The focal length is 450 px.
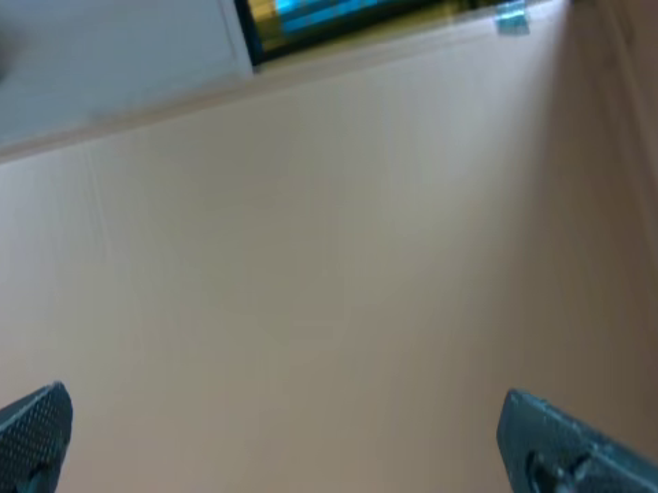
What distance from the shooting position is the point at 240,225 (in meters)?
0.682

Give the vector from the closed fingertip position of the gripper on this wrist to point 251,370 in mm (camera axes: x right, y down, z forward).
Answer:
(-112, 160, 595)

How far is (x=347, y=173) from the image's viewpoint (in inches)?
27.16

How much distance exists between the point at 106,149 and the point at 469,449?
2.411ft

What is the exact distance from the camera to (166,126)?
67.3cm

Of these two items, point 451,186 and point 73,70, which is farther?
point 73,70

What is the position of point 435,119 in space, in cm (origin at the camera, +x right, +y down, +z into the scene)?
(16.1, -19.4, 69.7)

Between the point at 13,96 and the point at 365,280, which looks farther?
the point at 13,96

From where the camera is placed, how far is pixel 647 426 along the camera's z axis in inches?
28.07

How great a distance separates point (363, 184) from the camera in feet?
2.268

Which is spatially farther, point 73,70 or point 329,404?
point 73,70

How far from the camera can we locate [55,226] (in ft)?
2.201

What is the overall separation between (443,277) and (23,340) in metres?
0.677

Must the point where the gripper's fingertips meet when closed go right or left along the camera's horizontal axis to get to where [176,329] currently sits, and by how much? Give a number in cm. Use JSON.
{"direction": "left", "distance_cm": 23.2}

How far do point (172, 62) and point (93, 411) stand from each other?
2319 millimetres

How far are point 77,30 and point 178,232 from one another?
2.570 meters

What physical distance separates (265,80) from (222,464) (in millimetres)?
614

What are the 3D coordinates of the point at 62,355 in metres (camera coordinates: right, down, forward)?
(-0.431, 0.177, 0.677)

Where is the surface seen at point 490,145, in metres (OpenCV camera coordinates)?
(0.243, -0.153, 0.700)

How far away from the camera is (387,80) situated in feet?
2.274

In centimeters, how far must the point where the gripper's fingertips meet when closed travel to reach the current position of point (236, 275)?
60.5

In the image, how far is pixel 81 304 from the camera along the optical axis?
676 millimetres

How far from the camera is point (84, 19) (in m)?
2.508

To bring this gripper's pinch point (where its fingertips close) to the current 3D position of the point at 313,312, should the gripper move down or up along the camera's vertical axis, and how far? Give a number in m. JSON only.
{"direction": "down", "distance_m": 0.068}

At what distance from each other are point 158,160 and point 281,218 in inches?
8.43
